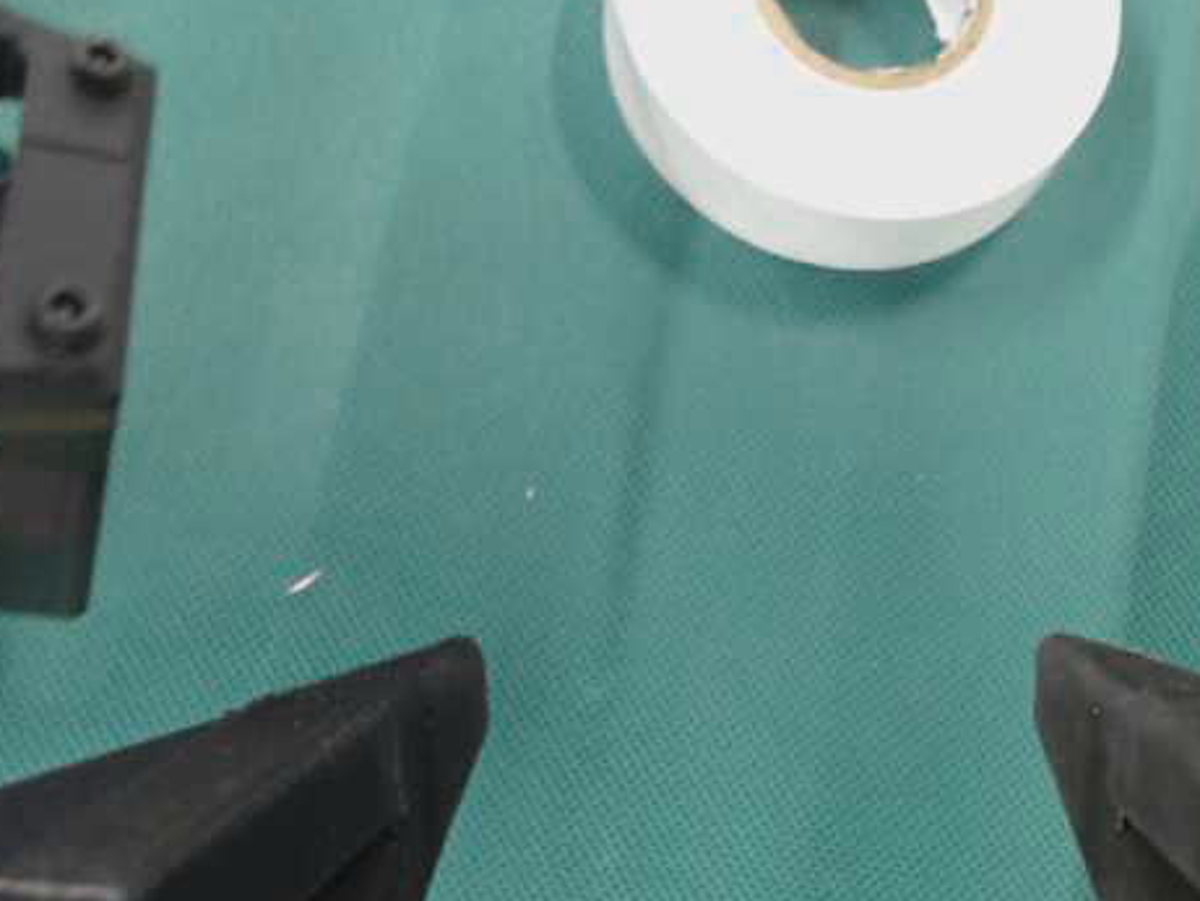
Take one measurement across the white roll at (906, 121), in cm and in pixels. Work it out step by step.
True span ≈ 6.8 cm
Edges: (626, 121), (1089, 121)
Apparent span = 1089 - 626 = 463 px
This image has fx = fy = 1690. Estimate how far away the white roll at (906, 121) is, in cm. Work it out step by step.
Distance = focal length · true span / apparent span = 1690 · 6.8 / 463 = 24.8 cm
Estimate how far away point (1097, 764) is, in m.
0.137
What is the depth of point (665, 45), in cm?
24.0
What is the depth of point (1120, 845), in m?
0.134
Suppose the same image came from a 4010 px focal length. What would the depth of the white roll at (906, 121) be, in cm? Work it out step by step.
Distance = focal length · true span / apparent span = 4010 · 6.8 / 463 = 58.9 cm
